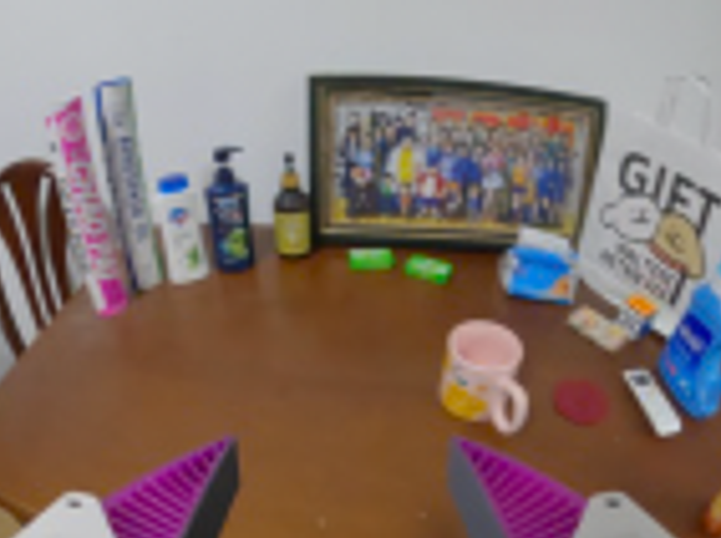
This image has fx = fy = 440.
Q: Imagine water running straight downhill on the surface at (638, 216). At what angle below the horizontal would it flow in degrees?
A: 86 deg.
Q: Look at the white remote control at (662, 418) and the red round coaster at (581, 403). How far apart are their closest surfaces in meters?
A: 0.046 m.
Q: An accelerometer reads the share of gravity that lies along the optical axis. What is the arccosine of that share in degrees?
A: 59 deg.
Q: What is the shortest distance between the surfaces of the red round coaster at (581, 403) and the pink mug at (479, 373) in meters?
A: 0.059 m.
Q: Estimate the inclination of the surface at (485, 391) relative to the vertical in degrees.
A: 1 deg.
